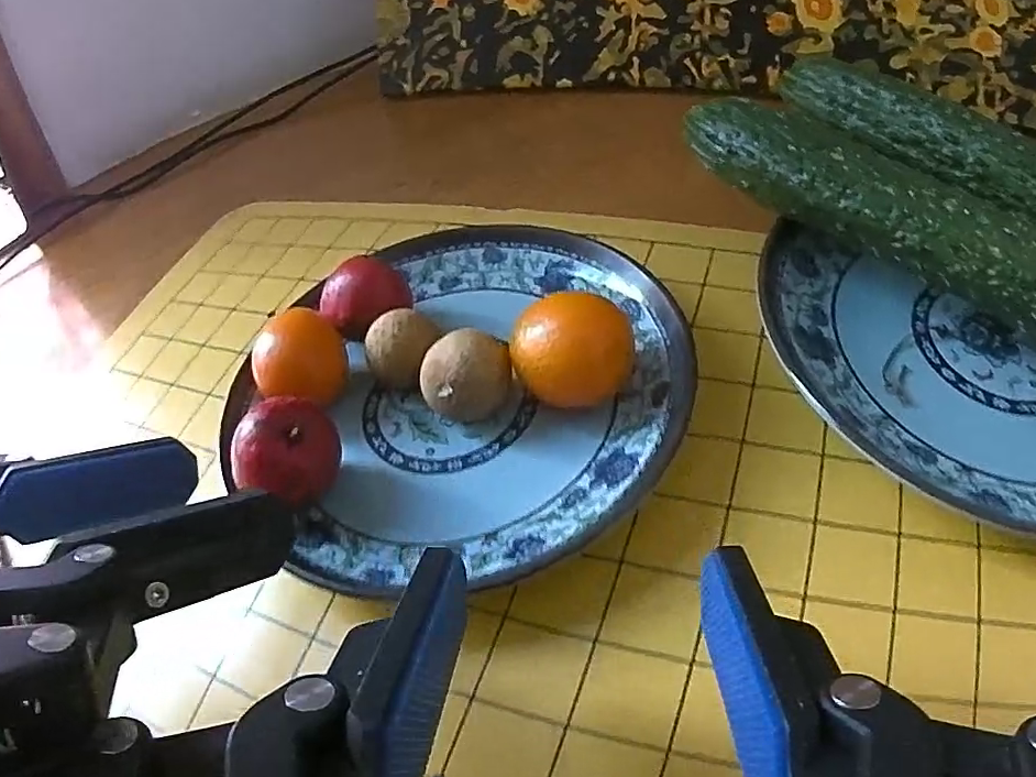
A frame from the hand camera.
Q: Is the brown fruit near (466,373) under 6 centimetres wide?
A: yes
Q: Measured from the camera's view, what's the offset of the fruit plate near (516,488) from the brown fruit near (466,373) in left/right, up/down and forward/back? Give it in cm. Positive means right and down and forward.
A: 1.4, 3.1, -0.2
